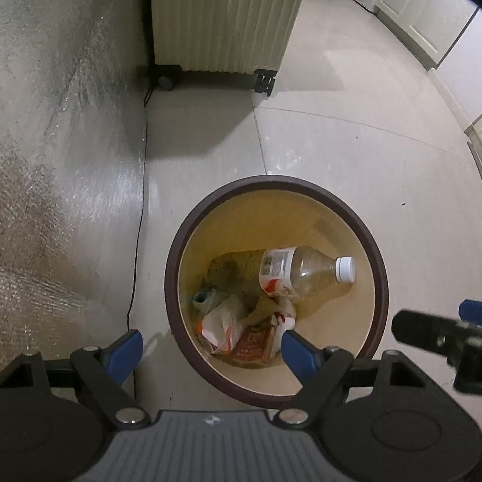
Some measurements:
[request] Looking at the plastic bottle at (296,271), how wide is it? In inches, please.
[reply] About 2.4 in.
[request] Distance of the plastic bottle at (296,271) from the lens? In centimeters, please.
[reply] About 33.8 cm.
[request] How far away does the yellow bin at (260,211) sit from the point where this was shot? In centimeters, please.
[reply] About 33.8 cm.
